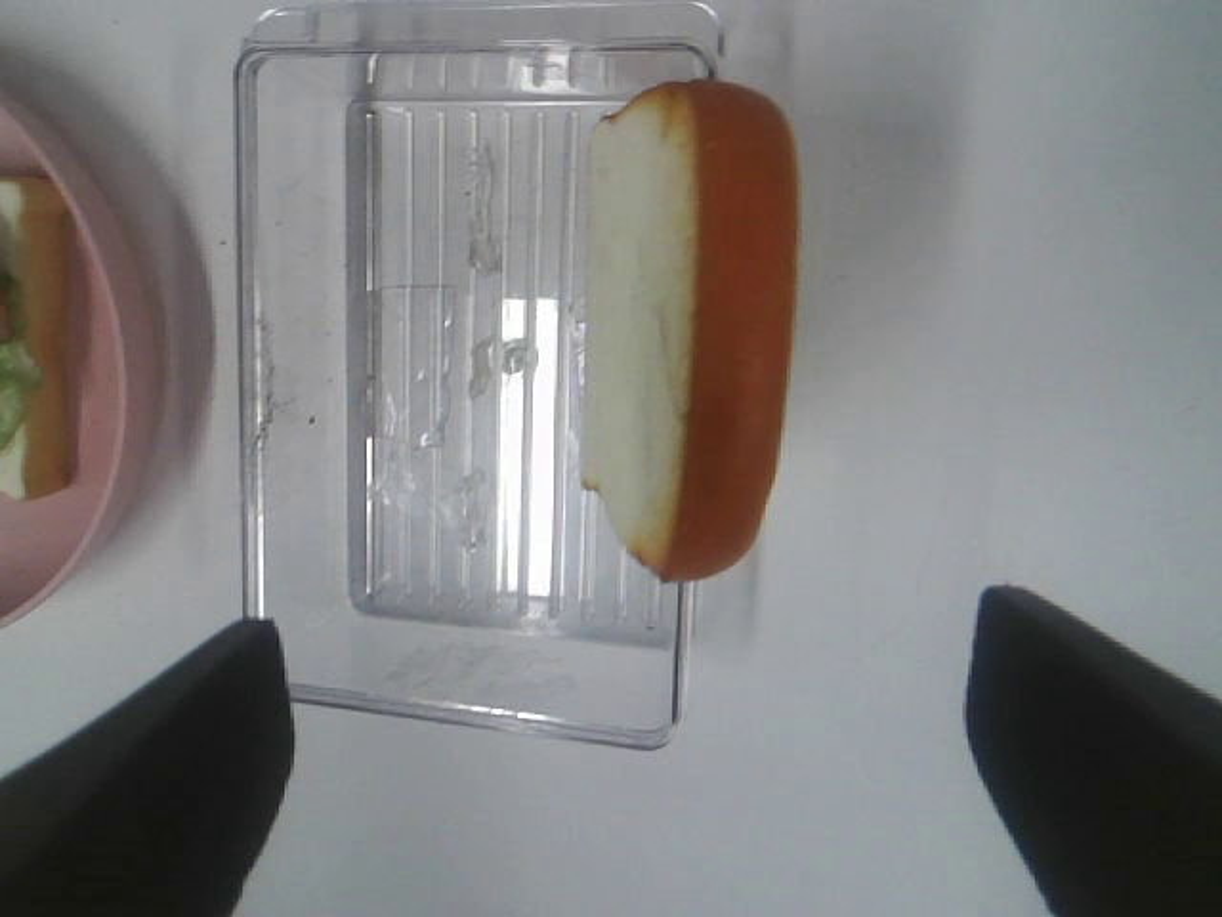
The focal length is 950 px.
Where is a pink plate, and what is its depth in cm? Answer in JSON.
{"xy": [48, 533], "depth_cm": 35.2}
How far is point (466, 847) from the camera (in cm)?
34.4
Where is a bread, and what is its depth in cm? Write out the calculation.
Location: (694, 167)
Edges: (680, 578), (699, 81)
Apparent size = √((699 − 680)² + (578 − 81)²) = 497 px
Physical size ≈ 9.5 cm
Depth = focal length × physical size ÷ apparent size = 950 × 9.5 ÷ 497 = 18.2 cm
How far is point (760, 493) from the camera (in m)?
0.182
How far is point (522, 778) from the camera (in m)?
0.336
